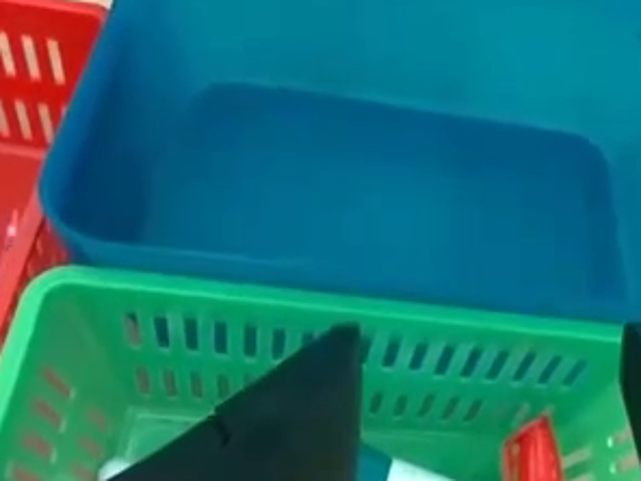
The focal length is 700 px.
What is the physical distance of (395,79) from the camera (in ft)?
0.867

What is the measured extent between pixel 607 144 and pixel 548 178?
0.029 meters

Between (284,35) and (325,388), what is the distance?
194mm

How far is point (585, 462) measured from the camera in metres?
0.183

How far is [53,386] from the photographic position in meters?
0.168

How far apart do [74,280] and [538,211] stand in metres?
0.163

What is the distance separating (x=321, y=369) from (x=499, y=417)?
123 millimetres

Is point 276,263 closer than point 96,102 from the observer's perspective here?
Yes

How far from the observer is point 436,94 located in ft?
0.880

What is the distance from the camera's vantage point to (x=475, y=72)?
258mm

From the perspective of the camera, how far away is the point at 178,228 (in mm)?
241

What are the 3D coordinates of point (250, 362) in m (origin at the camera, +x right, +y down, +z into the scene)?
(-0.017, 0.031, 0.185)

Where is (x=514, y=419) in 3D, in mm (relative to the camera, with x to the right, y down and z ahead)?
(56, 51, 196)

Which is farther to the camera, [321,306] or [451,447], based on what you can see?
[451,447]

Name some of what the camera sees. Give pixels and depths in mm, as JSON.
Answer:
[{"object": "green bin", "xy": [70, 369], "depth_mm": 174}]

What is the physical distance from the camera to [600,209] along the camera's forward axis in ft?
0.841

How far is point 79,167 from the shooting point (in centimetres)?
17.9

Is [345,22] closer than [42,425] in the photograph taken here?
No
